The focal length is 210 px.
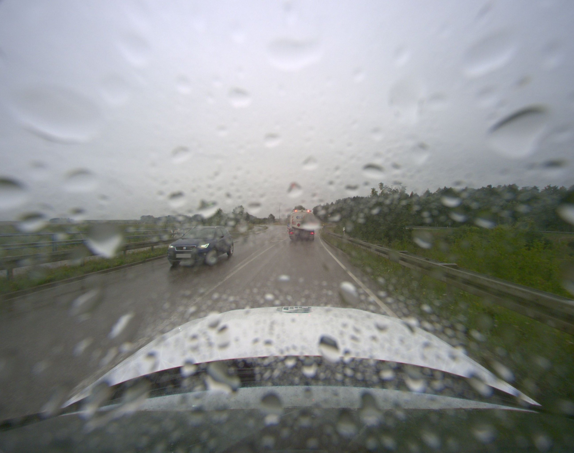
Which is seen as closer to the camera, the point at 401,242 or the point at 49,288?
the point at 49,288

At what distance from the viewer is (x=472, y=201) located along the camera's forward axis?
3108 inches

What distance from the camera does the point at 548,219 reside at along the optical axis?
72558 mm

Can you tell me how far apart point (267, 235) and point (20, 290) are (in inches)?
629

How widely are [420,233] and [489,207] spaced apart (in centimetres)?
3323

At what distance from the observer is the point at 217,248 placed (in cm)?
895

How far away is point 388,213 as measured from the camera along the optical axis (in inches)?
688

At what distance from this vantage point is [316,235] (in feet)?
67.3

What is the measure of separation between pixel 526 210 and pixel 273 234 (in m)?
97.1

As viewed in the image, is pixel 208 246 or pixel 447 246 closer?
pixel 447 246

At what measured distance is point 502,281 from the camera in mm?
5723

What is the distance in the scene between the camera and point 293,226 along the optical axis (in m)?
20.7

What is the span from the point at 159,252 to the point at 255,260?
5495 millimetres

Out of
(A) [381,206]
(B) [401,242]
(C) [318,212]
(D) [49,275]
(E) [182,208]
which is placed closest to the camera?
(D) [49,275]

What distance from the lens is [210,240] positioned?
892 centimetres

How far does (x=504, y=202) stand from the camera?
7927cm

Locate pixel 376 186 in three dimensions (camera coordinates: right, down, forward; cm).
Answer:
(665, -299, 1674)

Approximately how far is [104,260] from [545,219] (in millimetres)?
114419

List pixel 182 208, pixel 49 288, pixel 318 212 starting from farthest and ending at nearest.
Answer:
pixel 318 212
pixel 182 208
pixel 49 288

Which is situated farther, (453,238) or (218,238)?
(218,238)

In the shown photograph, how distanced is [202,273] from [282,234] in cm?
1244

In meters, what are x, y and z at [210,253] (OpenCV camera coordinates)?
(-3.30, 1.14, 8.76)

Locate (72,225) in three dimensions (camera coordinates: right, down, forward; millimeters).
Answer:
(-19174, 43, 18846)
